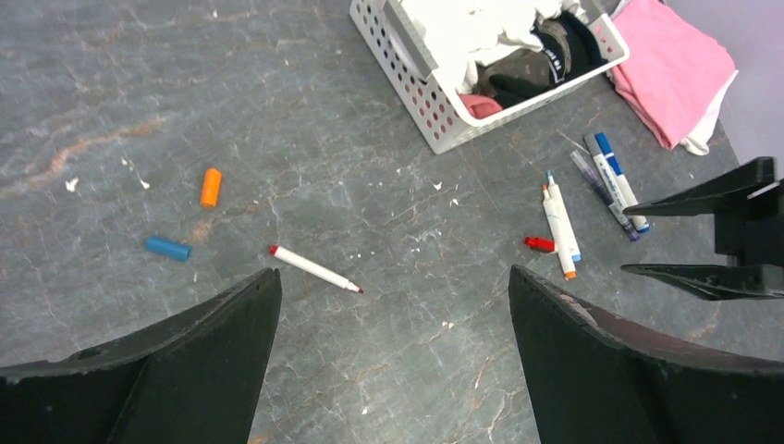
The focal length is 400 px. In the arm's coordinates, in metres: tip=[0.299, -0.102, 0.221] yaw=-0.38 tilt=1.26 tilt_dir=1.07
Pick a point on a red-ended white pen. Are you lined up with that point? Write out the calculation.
Red-ended white pen: at (278, 252)
Going straight down, the gripper lands at: (307, 327)
Error right in the picture ≈ -0.029 m
Error up in the picture ≈ 0.059 m
Picture right, in the arm's axes = (cos(yaw), sin(yaw)) = (cos(-0.38), sin(-0.38)) = (0.929, -0.371)
Picture up, in the arm's axes = (-sin(yaw), cos(yaw)) = (0.371, 0.929)
Move = error right · picture right + error up · picture up = -0.029 · (0.929, -0.371) + 0.059 · (0.371, 0.929) = (-0.005, 0.066) m
Goal = tip + move = (0.299, -0.102) + (-0.005, 0.066) = (0.294, -0.036) m
Distance to move = √((-0.005)² + 0.066²) = 0.066 m
Lined up (within 0.02 m)? 0.066 ≥ 0.02, so no
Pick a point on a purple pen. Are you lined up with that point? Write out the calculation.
Purple pen: at (586, 170)
Going straight down, the gripper lands at: (307, 327)
Error right in the picture ≈ 0.339 m
Error up in the picture ≈ 0.202 m
Picture right, in the arm's axes = (cos(yaw), sin(yaw)) = (cos(-0.38), sin(-0.38)) = (0.929, -0.371)
Picture up, in the arm's axes = (-sin(yaw), cos(yaw)) = (0.371, 0.929)
Move = error right · picture right + error up · picture up = 0.339 · (0.929, -0.371) + 0.202 · (0.371, 0.929) = (0.390, 0.062) m
Goal = tip + move = (0.299, -0.102) + (0.390, 0.062) = (0.689, -0.040) m
Distance to move = √(0.390² + 0.062²) = 0.395 m
Lined up (within 0.02 m)? 0.395 ≥ 0.02, so no
